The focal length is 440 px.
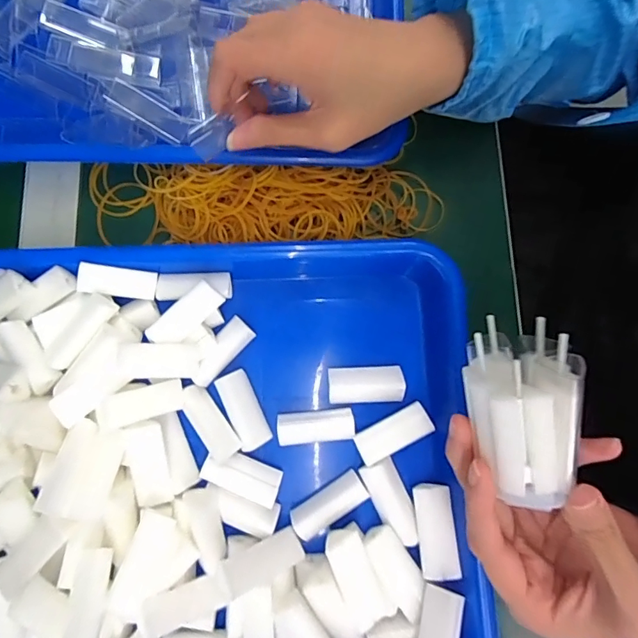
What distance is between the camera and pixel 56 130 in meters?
0.278

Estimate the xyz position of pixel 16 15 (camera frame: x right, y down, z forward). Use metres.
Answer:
(-0.214, -0.214, 0.272)

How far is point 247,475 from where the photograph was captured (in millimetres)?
272

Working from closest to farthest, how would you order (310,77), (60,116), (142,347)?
(310,77) < (142,347) < (60,116)

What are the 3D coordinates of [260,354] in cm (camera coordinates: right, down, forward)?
(-3.9, 2.1, 28.9)

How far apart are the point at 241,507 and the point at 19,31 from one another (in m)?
0.351

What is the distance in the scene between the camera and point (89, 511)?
244mm

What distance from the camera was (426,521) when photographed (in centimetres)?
27.8

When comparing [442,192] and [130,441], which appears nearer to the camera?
[130,441]

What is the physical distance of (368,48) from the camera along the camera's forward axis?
0.728 feet

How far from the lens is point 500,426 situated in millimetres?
195

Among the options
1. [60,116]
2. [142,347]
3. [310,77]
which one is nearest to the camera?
[310,77]

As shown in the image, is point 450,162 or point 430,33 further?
point 450,162

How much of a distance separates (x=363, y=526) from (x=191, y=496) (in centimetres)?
10.3

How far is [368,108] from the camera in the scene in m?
0.233

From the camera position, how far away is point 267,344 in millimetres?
291

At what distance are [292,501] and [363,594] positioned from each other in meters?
0.059

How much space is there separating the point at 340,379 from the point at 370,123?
0.152 meters

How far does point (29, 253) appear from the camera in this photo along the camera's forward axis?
262 mm

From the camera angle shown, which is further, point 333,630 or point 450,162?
point 450,162

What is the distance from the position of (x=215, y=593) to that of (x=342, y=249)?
0.203 m

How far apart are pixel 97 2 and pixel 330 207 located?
0.213 m

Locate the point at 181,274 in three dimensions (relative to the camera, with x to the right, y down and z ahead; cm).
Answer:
(-8.8, -3.0, 27.5)
